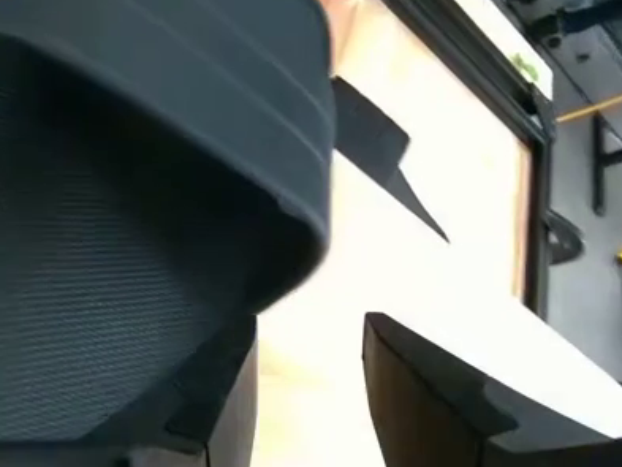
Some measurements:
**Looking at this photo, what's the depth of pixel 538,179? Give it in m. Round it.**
Pixel 538,179 is at a depth of 0.64 metres.

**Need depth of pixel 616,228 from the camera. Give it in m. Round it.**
The distance between the lens and pixel 616,228 is 3.10 metres.

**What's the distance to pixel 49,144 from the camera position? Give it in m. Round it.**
Along the camera's viewing axis, pixel 49,144 is 0.11 metres out.

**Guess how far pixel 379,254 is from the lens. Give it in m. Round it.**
The depth of pixel 379,254 is 0.22 metres.

